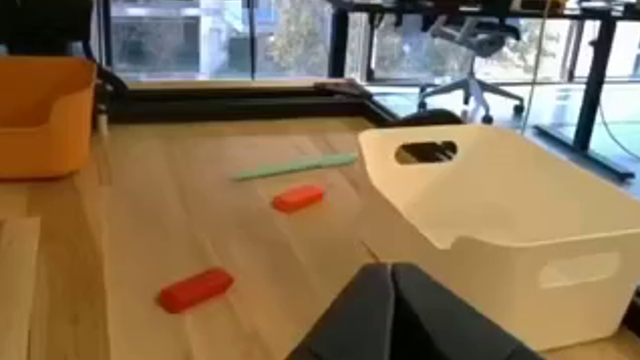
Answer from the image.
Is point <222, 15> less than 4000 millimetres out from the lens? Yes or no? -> yes
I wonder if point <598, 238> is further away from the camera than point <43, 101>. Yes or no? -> no
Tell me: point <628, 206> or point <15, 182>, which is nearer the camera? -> point <628, 206>
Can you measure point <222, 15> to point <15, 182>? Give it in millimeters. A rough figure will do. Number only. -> 3002
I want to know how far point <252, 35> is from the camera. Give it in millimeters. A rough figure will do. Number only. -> 3410
